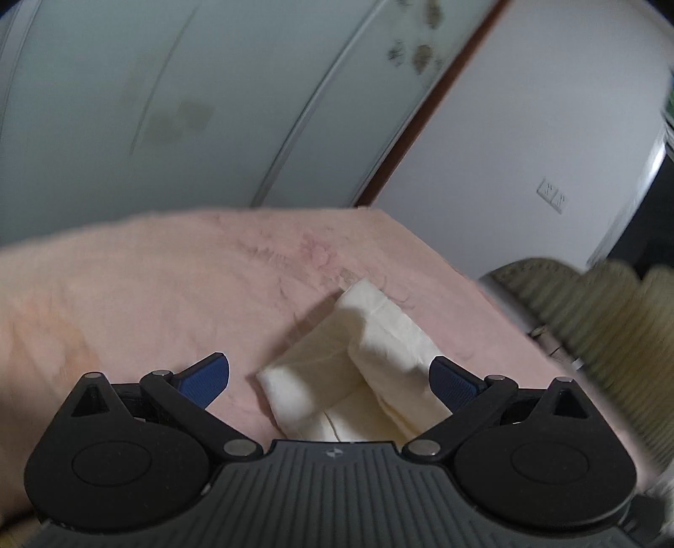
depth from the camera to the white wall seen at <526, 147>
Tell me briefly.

Around 1.293 m.

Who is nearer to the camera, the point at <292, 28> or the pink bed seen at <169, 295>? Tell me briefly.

Closer: the pink bed seen at <169, 295>

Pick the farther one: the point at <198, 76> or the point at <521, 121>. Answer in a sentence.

The farther one is the point at <521, 121>.

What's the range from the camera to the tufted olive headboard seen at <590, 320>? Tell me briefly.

1.235 m.

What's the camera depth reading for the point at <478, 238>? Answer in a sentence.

That's 1.498 m.

